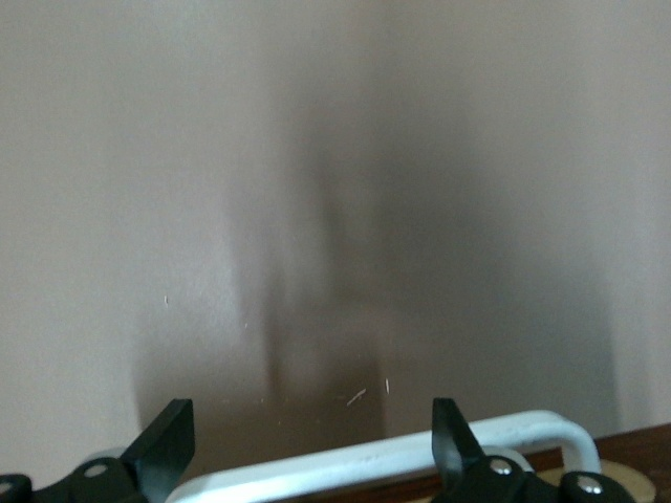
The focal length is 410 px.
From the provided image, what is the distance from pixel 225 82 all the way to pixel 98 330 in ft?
0.628

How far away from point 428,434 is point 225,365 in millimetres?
167

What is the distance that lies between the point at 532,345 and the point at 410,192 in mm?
152

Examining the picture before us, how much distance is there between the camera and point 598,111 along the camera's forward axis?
1.039 ft

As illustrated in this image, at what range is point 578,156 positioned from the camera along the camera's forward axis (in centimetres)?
31.5

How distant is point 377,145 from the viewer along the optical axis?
0.296 metres

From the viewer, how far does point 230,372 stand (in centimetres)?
28.6

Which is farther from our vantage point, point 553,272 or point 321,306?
point 553,272

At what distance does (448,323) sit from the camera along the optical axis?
305 millimetres

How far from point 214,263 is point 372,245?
0.113 metres

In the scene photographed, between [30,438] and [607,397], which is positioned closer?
[30,438]

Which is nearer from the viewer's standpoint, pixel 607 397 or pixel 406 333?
pixel 406 333

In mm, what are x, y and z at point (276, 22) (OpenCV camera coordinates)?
(-44, -164, 284)

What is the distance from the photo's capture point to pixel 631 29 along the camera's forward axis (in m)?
0.318

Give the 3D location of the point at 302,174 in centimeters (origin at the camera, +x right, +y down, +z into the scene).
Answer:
(-2.6, -5.8, 28.9)

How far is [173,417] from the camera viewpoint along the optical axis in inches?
5.28

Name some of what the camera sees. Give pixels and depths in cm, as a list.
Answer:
- white handle (418,450): 15.9 cm

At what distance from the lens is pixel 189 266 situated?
28.1 centimetres
